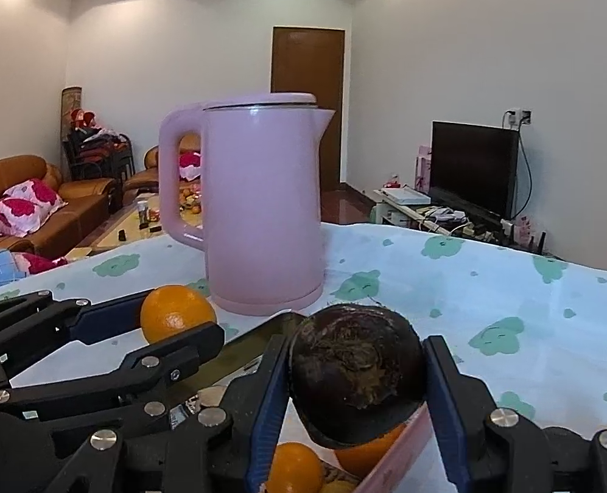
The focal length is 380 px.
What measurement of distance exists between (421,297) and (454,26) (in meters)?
2.35

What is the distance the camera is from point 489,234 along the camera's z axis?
1584 mm

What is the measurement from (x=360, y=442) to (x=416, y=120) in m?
2.86

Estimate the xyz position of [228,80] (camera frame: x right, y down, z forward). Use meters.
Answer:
(-0.908, -1.901, 3.961)

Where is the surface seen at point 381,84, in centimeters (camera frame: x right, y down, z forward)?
(69.9, -152.9, 324.0)

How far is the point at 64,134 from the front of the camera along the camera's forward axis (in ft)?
11.61

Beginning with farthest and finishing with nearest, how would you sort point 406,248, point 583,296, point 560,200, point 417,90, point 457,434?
point 417,90, point 560,200, point 406,248, point 583,296, point 457,434

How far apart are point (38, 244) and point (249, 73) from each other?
10.099 feet

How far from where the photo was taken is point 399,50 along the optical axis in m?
2.80

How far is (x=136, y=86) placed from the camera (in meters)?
3.76

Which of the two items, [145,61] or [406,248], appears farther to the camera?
[145,61]

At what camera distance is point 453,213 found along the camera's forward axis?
1.91 meters

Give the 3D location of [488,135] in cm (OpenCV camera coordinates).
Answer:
(91.6, -56.8, 165.7)

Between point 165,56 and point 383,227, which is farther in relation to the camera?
point 165,56

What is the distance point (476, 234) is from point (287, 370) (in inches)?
67.32

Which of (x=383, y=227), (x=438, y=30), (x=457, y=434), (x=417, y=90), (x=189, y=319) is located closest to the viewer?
(x=457, y=434)

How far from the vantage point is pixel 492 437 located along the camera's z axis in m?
0.07

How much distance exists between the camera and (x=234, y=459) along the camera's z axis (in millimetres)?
68

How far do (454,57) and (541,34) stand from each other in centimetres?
79.9

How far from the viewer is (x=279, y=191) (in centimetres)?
37.0

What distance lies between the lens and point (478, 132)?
1.73m

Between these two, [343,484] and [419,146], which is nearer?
[343,484]

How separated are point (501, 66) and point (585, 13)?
641mm
